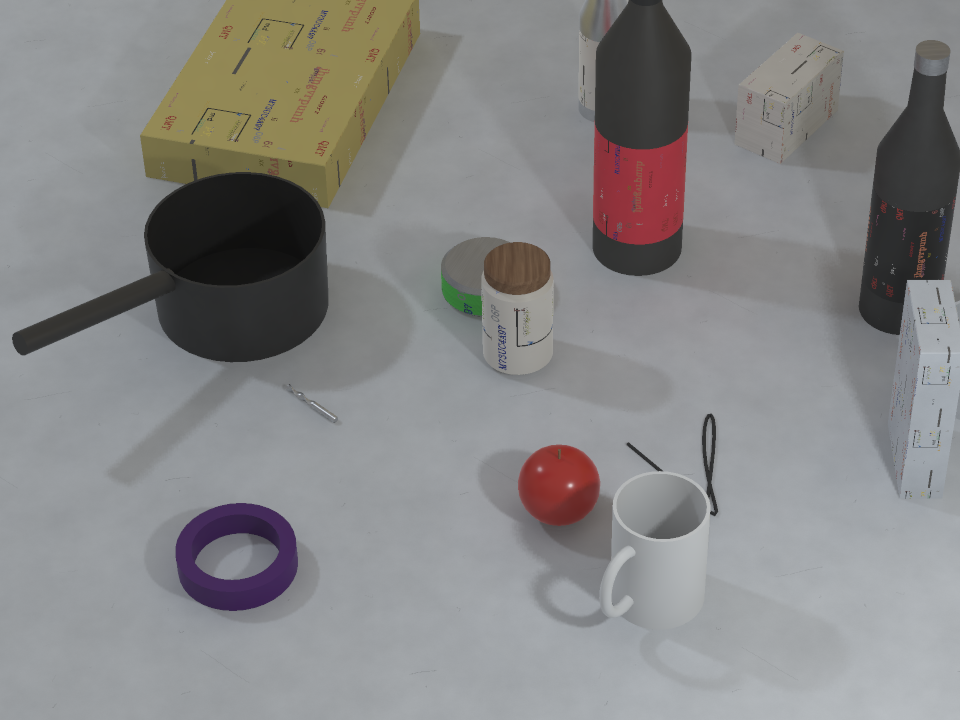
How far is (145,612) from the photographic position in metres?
2.05

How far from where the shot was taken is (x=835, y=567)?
207.2 cm

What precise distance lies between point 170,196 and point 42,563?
0.41m

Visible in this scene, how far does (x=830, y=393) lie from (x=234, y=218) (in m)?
0.60

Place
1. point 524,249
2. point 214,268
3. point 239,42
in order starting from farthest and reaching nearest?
1. point 239,42
2. point 214,268
3. point 524,249

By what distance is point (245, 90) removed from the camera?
2.50 m

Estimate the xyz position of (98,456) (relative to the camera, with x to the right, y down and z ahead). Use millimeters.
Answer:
(-344, 87, 2187)

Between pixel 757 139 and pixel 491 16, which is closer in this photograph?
pixel 757 139

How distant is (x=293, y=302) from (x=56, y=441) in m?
0.25

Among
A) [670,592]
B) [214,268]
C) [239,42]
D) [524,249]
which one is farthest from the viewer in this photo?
[239,42]

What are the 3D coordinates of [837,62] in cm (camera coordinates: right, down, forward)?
(36.8, -30.6, 249.1)

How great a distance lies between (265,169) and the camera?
242.9cm

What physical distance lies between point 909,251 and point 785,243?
0.640 feet

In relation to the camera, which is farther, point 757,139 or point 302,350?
point 757,139

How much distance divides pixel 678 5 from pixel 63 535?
98.6cm

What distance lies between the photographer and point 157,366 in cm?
227.3

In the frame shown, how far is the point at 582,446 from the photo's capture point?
7.169 ft

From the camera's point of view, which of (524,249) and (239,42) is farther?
(239,42)

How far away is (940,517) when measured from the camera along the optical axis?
211.3 cm

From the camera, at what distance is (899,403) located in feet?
6.98

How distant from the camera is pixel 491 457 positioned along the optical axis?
2177 millimetres

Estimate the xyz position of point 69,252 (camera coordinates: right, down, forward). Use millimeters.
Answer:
(-406, -106, 2397)

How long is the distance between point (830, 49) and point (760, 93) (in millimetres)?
107
